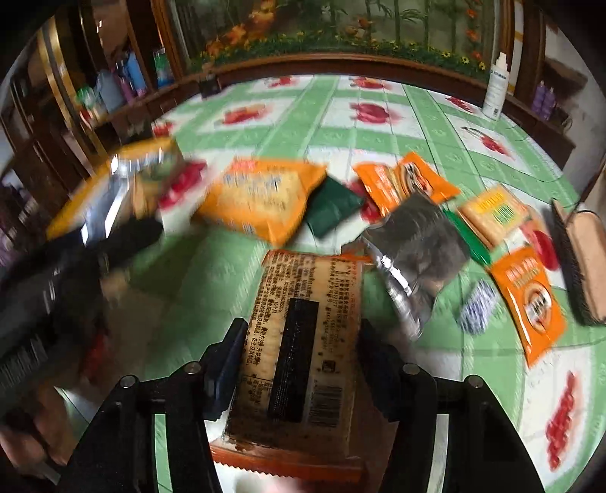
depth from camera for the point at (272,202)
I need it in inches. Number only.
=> 6.1
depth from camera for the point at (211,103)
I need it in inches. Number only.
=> 15.7
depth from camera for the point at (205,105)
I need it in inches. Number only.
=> 15.7
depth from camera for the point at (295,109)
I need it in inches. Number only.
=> 12.1
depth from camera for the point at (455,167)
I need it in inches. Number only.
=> 8.0
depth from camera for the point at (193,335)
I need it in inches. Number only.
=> 5.3
